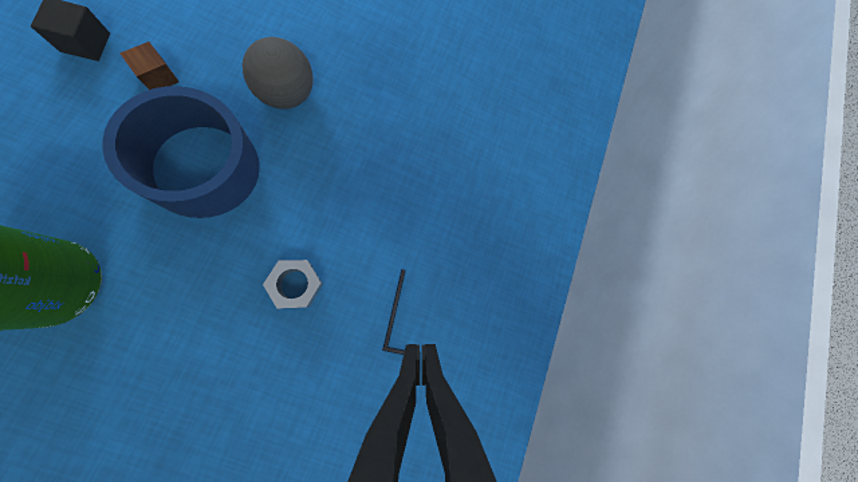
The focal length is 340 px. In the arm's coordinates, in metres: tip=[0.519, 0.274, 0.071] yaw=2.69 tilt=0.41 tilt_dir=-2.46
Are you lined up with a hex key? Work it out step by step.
Hex key: pixel (393, 316)
Where the gripper would land: (392, 335)
Error right in the picture: about 0.000 m
Error up in the picture: about 0.017 m
Picture right, in the arm's axes = (cos(yaw), sin(yaw)) = (cos(2.69), sin(2.69)) = (-0.900, 0.436)
Picture up, in the arm's axes = (-sin(yaw), cos(yaw)) = (-0.436, -0.900)
Move = error right * picture right + error up * picture up = 0.000 * (-0.900, 0.436) + 0.017 * (-0.436, -0.900) = (-0.007, -0.015) m
Goal = tip + move = (0.519, 0.274) + (-0.007, -0.015) = (0.512, 0.259) m
Distance to move = sqrt((-0.007)^2 + (-0.015)^2) = 0.017 m
Lined up (within 0.02 m)? 0.017 < 0.02, so yes
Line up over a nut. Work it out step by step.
Nut: pixel (278, 280)
Where the gripper would land: (392, 335)
Error right in the picture: about -0.095 m
Error up in the picture: about 0.047 m
Picture right, in the arm's axes = (cos(yaw), sin(yaw)) = (cos(2.69), sin(2.69)) = (-0.900, 0.436)
Picture up, in the arm's axes = (-sin(yaw), cos(yaw)) = (-0.436, -0.900)
Move = error right * picture right + error up * picture up = -0.095 * (-0.900, 0.436) + 0.047 * (-0.436, -0.900) = (0.065, -0.084) m
Goal = tip + move = (0.519, 0.274) + (0.065, -0.084) = (0.584, 0.190) m
Distance to move = sqrt(0.065^2 + (-0.084)^2) = 0.106 m
Lined up before moving (within 0.02 m)? 0.106 >= 0.02, so no
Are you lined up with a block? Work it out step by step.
Block: pixel (149, 66)
Where the gripper would land: (392, 335)
Error right in the picture: about -0.205 m
Error up in the picture: about 0.223 m
Picture right, in the arm's axes = (cos(yaw), sin(yaw)) = (cos(2.69), sin(2.69)) = (-0.900, 0.436)
Picture up, in the arm's axes = (-sin(yaw), cos(yaw)) = (-0.436, -0.900)
Move = error right * picture right + error up * picture up = -0.205 * (-0.900, 0.436) + 0.223 * (-0.436, -0.900) = (0.087, -0.290) m
Goal = tip + move = (0.519, 0.274) + (0.087, -0.290) = (0.606, -0.016) m
Distance to move = sqrt(0.087^2 + (-0.290)^2) = 0.303 m
Lined up (within 0.02 m)? 0.303 >= 0.02, so no
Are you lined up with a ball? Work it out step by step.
Ball: pixel (278, 72)
Where the gripper would land: (392, 335)
Error right in the picture: about -0.099 m
Error up in the picture: about 0.211 m
Picture right, in the arm's axes = (cos(yaw), sin(yaw)) = (cos(2.69), sin(2.69)) = (-0.900, 0.436)
Picture up, in the arm's axes = (-sin(yaw), cos(yaw)) = (-0.436, -0.900)
Move = error right * picture right + error up * picture up = -0.099 * (-0.900, 0.436) + 0.211 * (-0.436, -0.900) = (-0.003, -0.233) m
Goal = tip + move = (0.519, 0.274) + (-0.003, -0.233) = (0.516, 0.041) m
Distance to move = sqrt((-0.003)^2 + (-0.233)^2) = 0.233 m
Lined up (within 0.02 m)? 0.233 >= 0.02, so no
